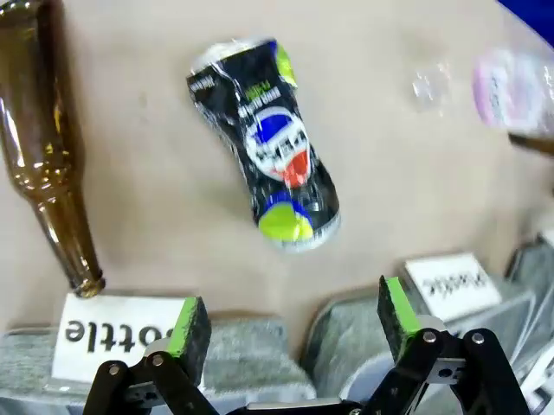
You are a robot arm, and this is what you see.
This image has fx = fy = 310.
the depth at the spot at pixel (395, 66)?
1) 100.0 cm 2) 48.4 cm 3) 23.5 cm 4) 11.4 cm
3)
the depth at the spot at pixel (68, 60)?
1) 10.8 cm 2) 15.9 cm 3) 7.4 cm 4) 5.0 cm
2)
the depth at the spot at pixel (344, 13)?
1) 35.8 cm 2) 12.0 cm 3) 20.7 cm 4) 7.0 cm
3)
